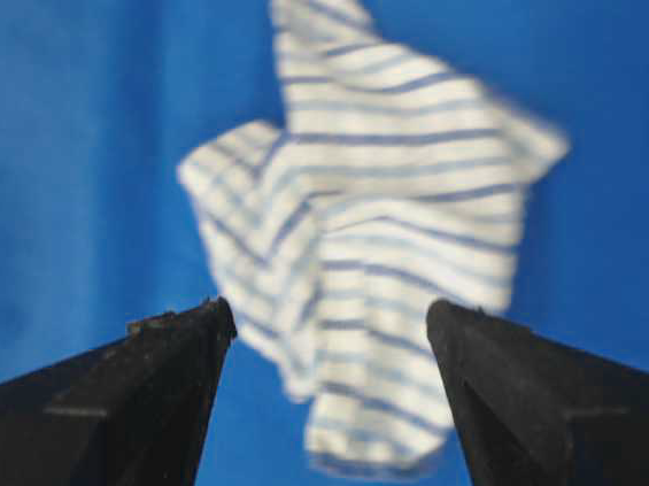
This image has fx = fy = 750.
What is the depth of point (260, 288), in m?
0.335
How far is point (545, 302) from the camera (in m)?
0.352
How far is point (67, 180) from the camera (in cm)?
34.0
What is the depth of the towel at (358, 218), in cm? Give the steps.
Real size ~ 15.6 cm
Edges: (276, 366), (446, 63)
Apparent size = sqrt((446 - 276)**2 + (366 - 63)**2) = 347 px
Distance = focal length * real size / apparent size = 750 * 15.6 / 347 = 33.7 cm
